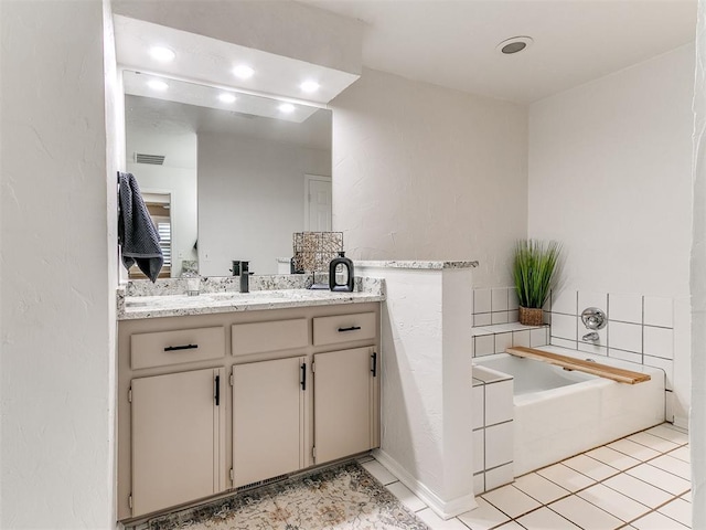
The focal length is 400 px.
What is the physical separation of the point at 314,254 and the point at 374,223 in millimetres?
465

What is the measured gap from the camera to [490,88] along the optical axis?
3020 mm

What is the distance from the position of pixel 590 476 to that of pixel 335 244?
5.93 ft

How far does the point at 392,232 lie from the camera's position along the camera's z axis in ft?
9.02

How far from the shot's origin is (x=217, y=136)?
7.56ft

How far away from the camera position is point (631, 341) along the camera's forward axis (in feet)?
8.81

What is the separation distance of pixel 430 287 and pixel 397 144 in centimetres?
138

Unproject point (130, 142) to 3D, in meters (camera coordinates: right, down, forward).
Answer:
(-1.14, -0.63, 2.07)

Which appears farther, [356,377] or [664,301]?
[664,301]

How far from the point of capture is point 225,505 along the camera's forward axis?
1.73 metres

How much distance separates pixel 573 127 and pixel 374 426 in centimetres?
259

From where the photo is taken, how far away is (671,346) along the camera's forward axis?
2486mm

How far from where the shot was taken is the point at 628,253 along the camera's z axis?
2.71 meters

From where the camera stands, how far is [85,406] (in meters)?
1.20

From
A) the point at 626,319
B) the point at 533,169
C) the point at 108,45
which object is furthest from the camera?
the point at 533,169

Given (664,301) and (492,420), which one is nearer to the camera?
(492,420)

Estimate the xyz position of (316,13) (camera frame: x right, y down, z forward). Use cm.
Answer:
(-18, -125, 201)

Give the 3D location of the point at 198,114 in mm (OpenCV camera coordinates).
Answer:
(-860, -836, 2242)

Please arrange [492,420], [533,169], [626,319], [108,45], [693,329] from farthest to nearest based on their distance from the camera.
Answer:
[533,169], [626,319], [492,420], [108,45], [693,329]

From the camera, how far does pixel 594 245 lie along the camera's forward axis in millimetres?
2904

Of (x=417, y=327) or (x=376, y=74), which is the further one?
(x=376, y=74)

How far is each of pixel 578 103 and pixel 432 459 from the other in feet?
8.96

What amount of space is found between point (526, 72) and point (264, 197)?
6.48 feet
